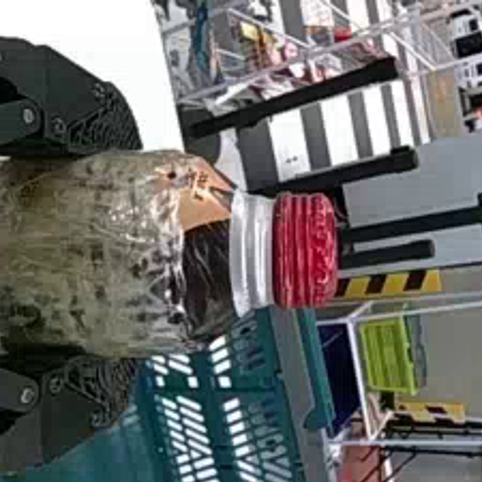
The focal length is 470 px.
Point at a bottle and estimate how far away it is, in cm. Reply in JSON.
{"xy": [101, 251], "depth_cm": 13.7}
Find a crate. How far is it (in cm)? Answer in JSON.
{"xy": [219, 429], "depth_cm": 51.2}
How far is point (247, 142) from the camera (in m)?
2.371
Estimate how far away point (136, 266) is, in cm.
13.6
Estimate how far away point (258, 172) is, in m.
2.422
